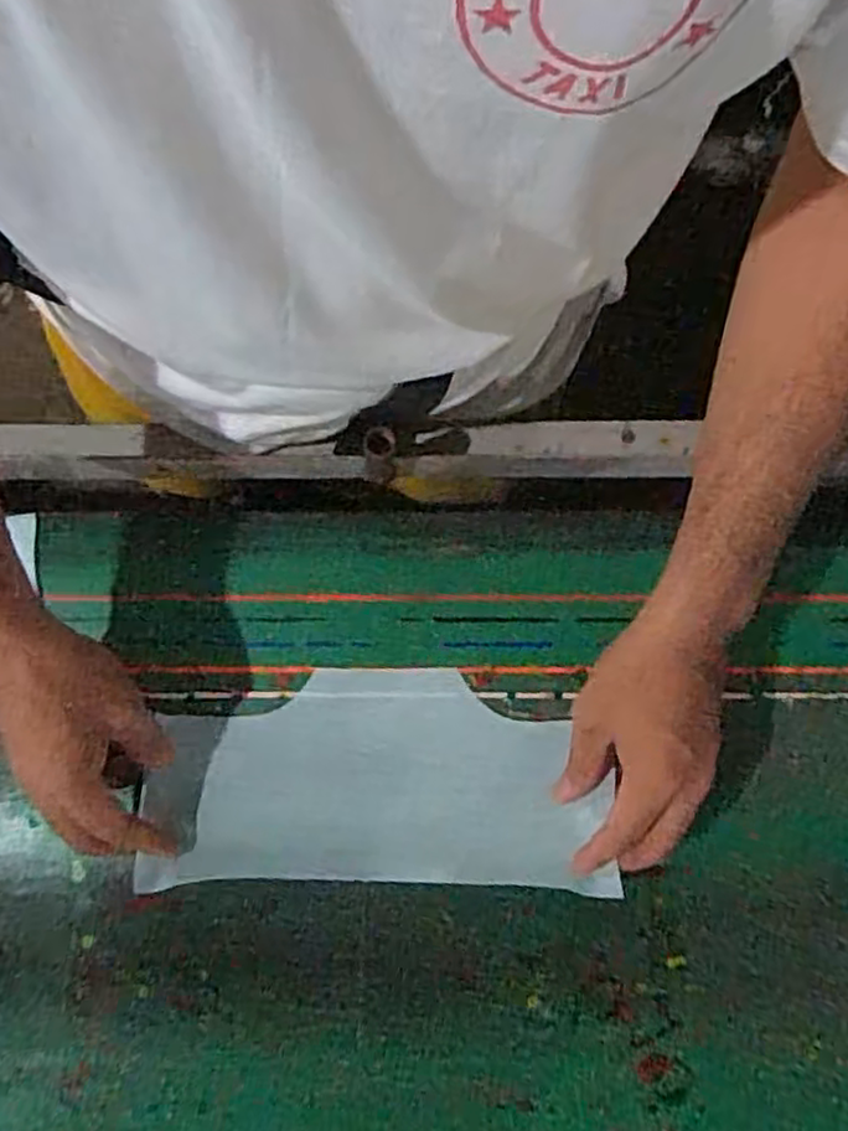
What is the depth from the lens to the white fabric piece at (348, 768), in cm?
50.9
